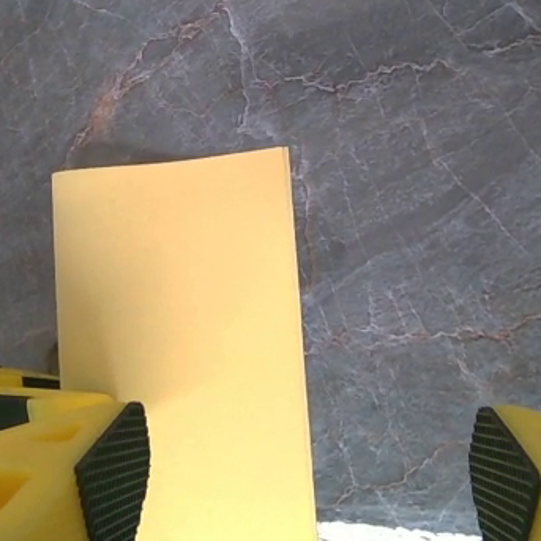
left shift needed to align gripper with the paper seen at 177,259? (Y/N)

Y

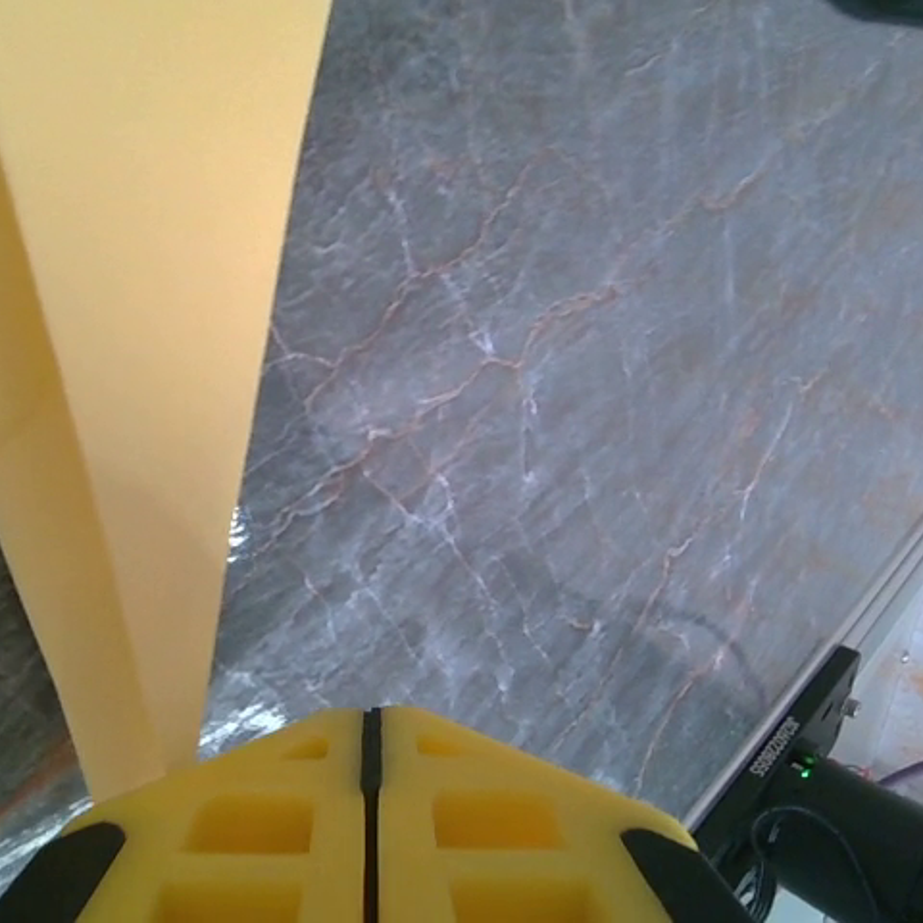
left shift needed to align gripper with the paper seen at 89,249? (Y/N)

Y

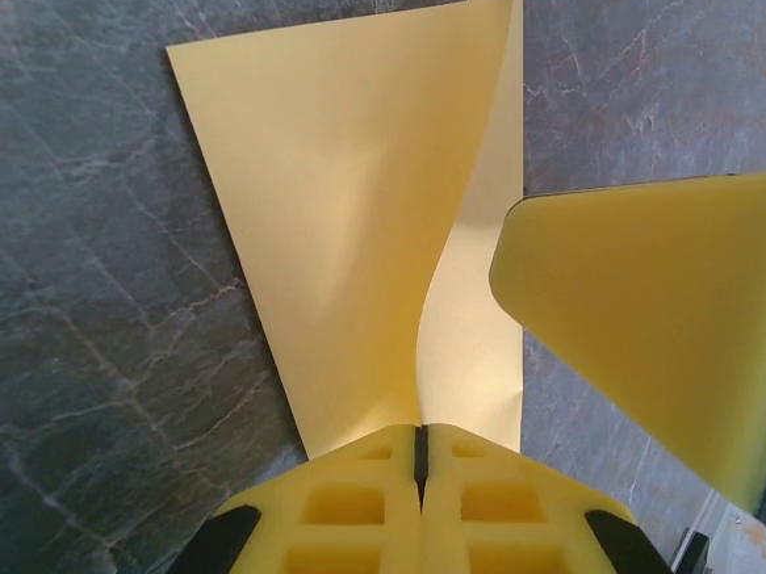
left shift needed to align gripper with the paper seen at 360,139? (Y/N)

Y

